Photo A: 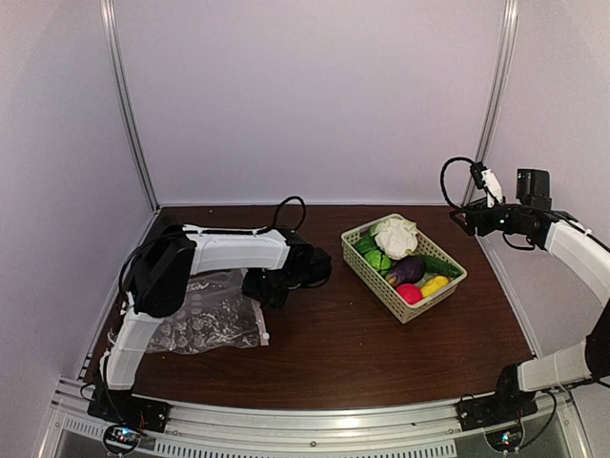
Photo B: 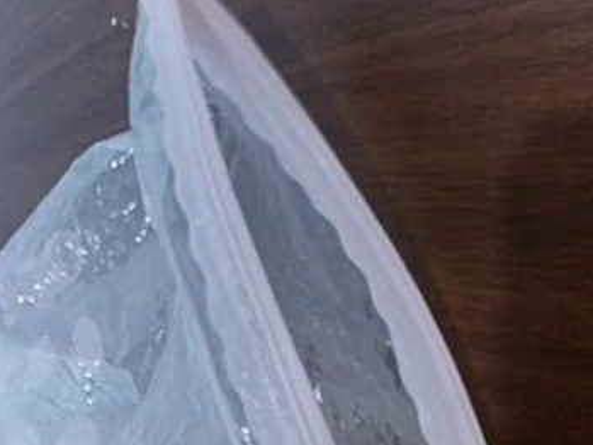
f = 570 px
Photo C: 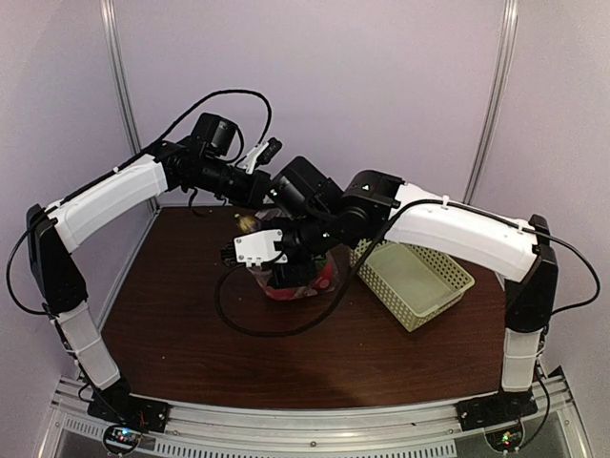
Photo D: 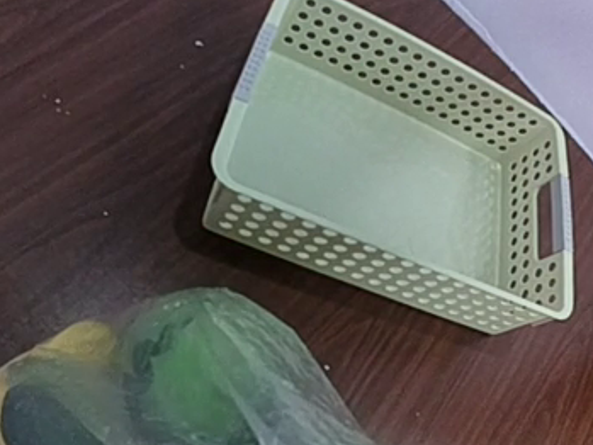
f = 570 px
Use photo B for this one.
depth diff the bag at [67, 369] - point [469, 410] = 10.7 centimeters
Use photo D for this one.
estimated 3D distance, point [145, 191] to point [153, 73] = 10.8 centimeters
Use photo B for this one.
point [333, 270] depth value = 12.6 centimeters
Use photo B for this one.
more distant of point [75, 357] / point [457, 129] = Point [75, 357]
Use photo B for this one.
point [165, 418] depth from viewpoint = 18.0 centimeters
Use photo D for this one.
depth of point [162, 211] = 40.5 centimeters
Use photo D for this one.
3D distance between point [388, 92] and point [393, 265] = 19.8 centimeters
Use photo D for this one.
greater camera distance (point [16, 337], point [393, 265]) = Point [393, 265]
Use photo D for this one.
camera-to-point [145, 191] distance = 40.6 centimeters
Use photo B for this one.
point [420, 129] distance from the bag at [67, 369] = 17.7 centimeters
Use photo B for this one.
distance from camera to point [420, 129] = 12.0 centimeters
